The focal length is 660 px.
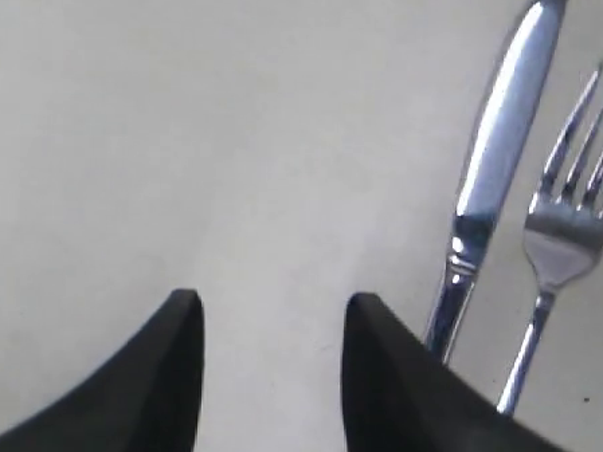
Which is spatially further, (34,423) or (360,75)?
(360,75)

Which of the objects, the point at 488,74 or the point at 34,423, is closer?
the point at 34,423

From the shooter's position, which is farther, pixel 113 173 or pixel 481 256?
pixel 113 173

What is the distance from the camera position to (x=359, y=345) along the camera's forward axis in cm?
10.5

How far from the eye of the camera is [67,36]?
0.893ft

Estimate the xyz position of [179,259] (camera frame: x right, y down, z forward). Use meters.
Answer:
(-0.048, 0.013, 0.262)

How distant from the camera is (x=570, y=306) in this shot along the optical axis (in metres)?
0.228

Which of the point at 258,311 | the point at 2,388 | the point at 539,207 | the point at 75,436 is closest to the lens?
the point at 75,436

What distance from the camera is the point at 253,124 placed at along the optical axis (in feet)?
0.827

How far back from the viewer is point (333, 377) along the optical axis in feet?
0.812

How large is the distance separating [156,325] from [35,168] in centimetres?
20.4

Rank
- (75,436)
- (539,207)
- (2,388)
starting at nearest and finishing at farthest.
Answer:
(75,436)
(539,207)
(2,388)

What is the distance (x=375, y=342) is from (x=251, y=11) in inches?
7.25

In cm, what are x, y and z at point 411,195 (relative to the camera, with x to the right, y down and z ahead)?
(3.9, -1.1, 23.8)

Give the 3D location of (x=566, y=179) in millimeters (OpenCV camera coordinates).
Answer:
(87, -16, 225)

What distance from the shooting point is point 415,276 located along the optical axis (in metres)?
0.239

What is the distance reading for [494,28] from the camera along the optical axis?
0.229 m

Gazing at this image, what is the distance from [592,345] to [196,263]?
14.1 centimetres

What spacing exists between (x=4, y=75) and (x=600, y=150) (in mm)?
238

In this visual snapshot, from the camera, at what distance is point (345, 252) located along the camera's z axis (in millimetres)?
245

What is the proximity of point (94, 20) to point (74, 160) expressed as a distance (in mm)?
60

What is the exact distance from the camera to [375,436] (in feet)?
0.314

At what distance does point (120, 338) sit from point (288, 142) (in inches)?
4.13
